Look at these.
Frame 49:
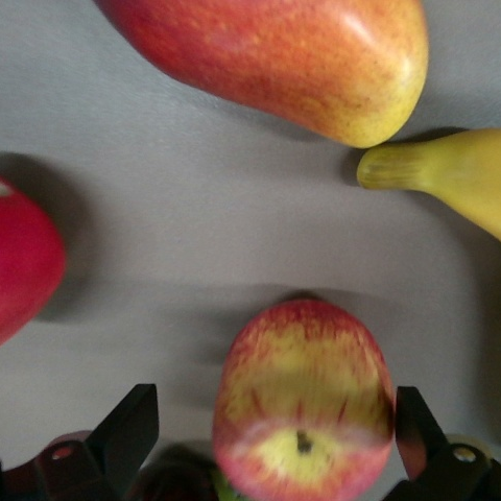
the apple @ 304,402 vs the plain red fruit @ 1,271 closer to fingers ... apple
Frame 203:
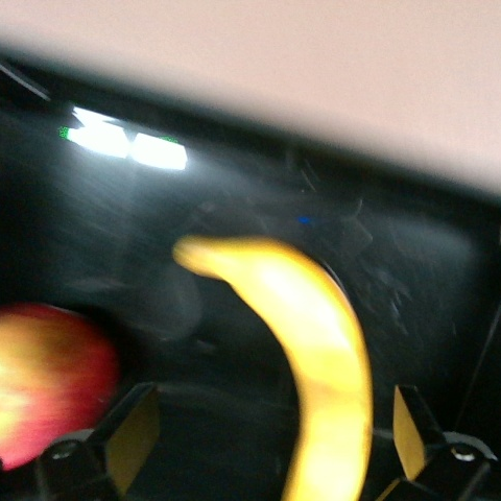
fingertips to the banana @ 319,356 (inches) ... 1.6
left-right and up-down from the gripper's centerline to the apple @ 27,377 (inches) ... 4.3 left, then 0.3 up
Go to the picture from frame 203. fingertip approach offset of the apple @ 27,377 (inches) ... 0.4
